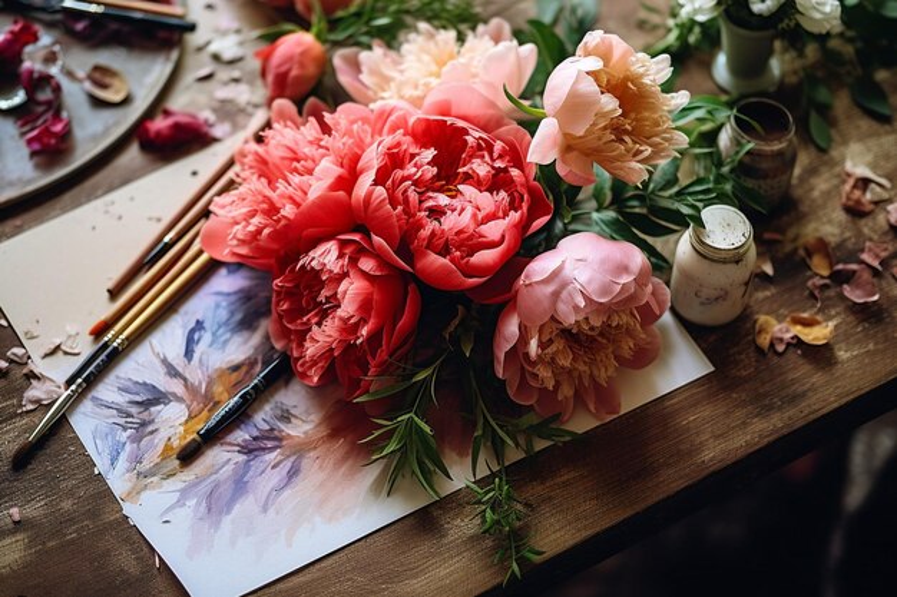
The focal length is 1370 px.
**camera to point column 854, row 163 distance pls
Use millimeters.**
Looks like 947 mm.

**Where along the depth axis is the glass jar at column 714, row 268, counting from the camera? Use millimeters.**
Around 838 mm.

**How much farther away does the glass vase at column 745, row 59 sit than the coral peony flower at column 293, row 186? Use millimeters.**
Just about 138 mm.

